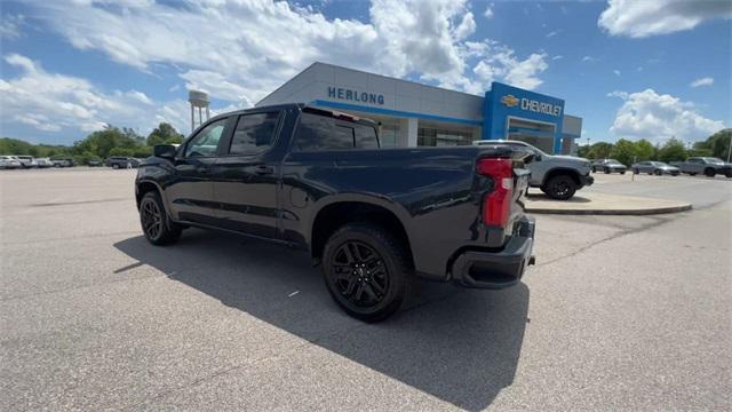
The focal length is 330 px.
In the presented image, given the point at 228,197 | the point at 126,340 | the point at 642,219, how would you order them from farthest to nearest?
the point at 642,219 > the point at 228,197 > the point at 126,340

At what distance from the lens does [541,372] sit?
2.26 meters

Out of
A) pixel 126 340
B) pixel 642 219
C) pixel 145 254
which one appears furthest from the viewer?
pixel 642 219

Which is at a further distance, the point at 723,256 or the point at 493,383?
the point at 723,256

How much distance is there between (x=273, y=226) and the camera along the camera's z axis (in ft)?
11.4

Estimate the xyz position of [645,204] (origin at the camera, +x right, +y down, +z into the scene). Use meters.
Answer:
(7.96, -0.05, 9.49)

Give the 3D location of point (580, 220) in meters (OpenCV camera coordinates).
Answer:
(4.88, 0.33, 7.59)

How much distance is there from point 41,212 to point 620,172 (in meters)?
44.3

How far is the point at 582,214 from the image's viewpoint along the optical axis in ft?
27.1

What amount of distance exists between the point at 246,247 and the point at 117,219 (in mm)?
4193

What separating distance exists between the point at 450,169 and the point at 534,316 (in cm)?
171

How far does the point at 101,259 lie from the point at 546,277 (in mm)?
5705

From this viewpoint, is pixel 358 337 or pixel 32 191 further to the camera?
pixel 32 191

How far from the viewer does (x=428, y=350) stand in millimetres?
2502

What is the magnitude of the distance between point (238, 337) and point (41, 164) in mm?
69002

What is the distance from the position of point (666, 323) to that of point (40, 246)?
7818 millimetres

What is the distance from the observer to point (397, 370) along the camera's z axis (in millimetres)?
2270

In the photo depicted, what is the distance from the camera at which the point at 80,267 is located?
4.12m

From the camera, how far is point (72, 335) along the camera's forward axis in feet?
8.46

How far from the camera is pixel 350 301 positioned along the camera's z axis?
2.98 metres

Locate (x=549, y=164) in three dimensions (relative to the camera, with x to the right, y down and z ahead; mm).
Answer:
(5348, -1216, 9719)

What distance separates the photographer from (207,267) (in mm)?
4180
